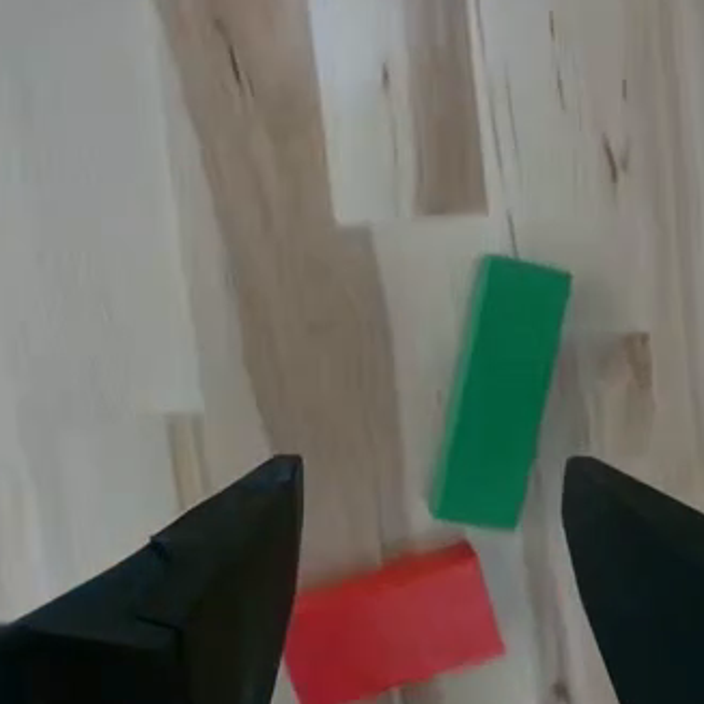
Q: How wide is the green bar block at pixel (509, 356), so I know how far to open the claw in centimetres?
A: 2.5 cm
Q: Looking at this picture, how long is the green bar block at pixel (509, 356) in centimetres?
A: 7.4 cm
Q: The green bar block at pixel (509, 356) from the red block at pixel (392, 625), distance in centimetres?
A: 8.4 cm
Q: Give the depth of the red block at pixel (392, 625) relative to the camera. I need it in centimetres.
A: 19.9 cm
